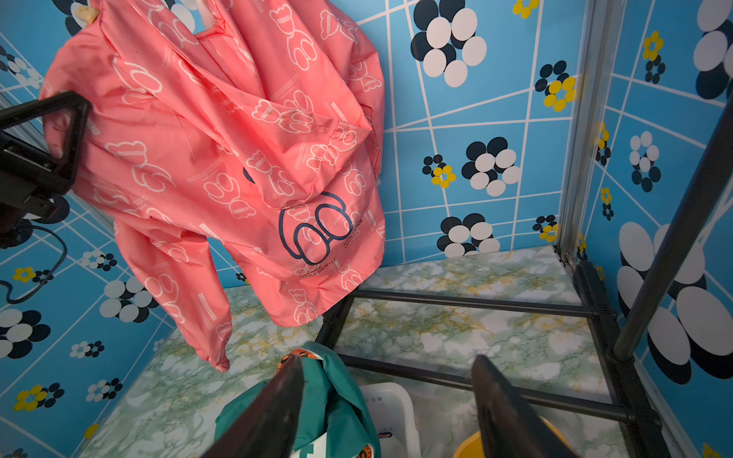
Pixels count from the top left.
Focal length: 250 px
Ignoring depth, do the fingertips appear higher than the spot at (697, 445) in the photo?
yes
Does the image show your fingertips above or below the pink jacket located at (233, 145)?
below
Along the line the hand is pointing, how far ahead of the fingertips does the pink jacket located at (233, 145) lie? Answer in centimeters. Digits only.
25.2
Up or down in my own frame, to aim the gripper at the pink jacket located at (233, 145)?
up
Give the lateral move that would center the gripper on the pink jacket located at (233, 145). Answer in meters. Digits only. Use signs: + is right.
-0.186
